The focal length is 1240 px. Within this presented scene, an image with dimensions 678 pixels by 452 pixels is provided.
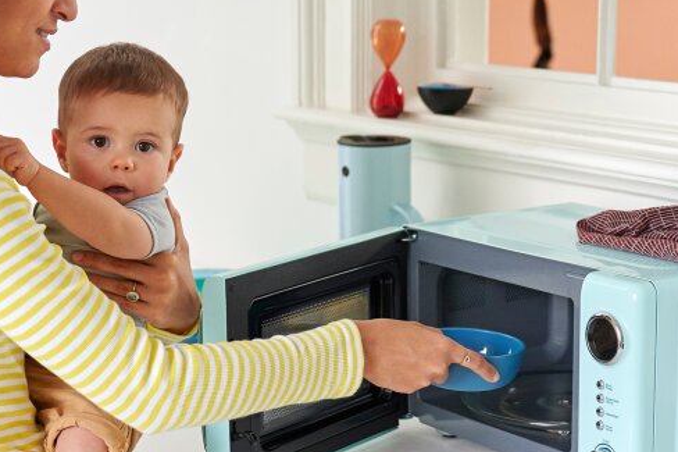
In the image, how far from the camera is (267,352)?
3.38 feet

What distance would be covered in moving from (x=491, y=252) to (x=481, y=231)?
0.19 ft

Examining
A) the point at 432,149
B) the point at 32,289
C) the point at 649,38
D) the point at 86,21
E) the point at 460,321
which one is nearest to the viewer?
the point at 32,289

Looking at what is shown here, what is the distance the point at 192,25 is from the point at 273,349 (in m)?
1.34

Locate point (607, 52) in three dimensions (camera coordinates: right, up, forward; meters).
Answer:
(0.38, 0.25, 1.78)

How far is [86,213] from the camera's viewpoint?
3.92 feet

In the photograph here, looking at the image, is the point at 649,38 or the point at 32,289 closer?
the point at 32,289

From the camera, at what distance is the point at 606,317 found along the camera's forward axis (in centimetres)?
121

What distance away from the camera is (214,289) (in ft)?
3.95

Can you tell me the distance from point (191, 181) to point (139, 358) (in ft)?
4.72

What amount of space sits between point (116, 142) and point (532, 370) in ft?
1.79

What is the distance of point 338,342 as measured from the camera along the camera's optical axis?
1.07m

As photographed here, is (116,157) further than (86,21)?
No

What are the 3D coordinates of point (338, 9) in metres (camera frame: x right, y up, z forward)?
(0.00, 0.35, 1.97)

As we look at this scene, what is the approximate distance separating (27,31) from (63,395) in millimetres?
340

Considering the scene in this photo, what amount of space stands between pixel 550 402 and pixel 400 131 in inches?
23.0

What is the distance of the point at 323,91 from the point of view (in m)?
2.02

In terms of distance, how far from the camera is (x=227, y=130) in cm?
226

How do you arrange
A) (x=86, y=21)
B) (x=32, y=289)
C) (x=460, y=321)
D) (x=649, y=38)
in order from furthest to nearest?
(x=649, y=38)
(x=86, y=21)
(x=460, y=321)
(x=32, y=289)

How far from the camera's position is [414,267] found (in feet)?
4.67

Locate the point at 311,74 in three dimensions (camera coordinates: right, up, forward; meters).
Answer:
(-0.04, 0.25, 2.02)

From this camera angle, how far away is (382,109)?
1.91 metres

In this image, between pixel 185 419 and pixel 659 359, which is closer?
pixel 185 419
